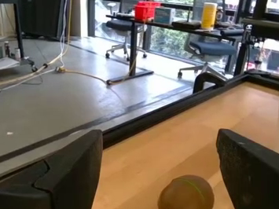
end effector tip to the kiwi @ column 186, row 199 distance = 7 in.
